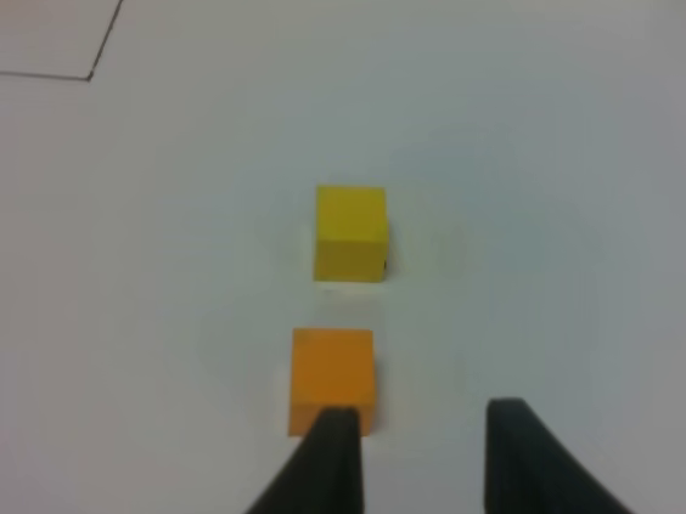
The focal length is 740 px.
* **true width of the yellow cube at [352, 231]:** 4 centimeters
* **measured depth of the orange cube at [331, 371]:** 35 centimeters
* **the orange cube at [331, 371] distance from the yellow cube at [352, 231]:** 9 centimeters
